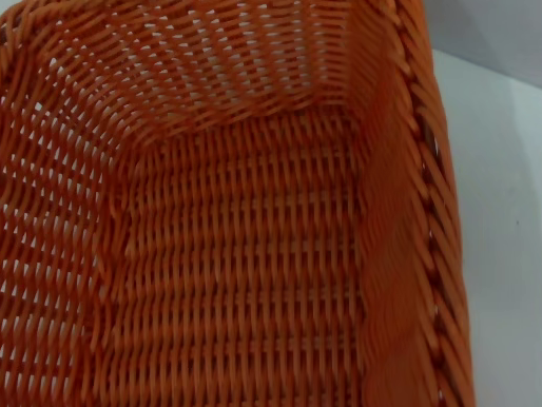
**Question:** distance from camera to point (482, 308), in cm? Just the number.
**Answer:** 28.3

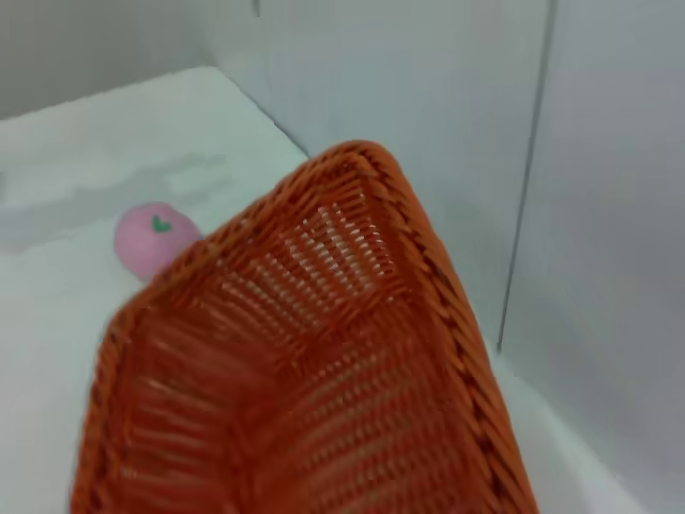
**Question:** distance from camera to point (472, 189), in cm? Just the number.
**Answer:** 42.6

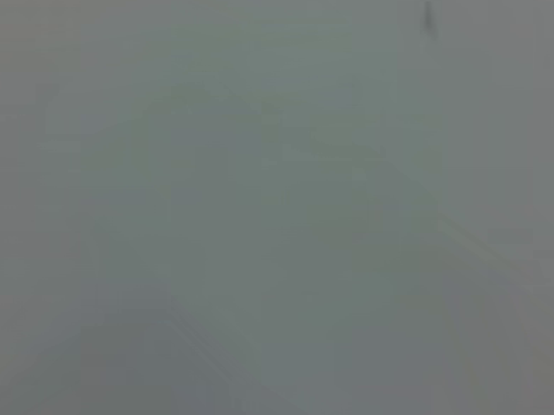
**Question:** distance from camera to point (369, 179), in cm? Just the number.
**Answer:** 37.9

